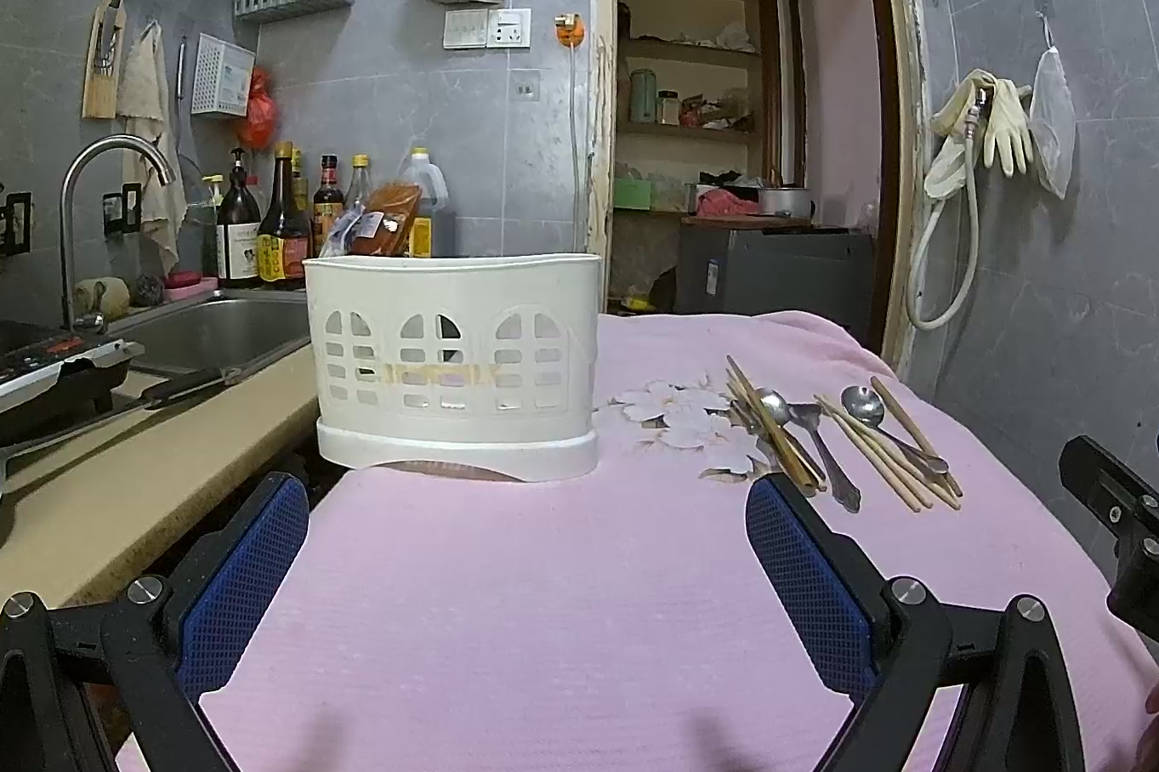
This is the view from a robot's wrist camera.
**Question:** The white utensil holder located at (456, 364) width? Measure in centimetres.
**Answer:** approx. 11.9cm

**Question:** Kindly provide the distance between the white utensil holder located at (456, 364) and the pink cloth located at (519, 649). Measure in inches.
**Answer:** approx. 6.4in

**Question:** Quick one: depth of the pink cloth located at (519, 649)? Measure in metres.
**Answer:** approx. 0.173m

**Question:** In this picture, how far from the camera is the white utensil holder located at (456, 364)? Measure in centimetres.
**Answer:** approx. 29.3cm

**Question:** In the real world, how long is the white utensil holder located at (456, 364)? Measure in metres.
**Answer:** approx. 0.177m

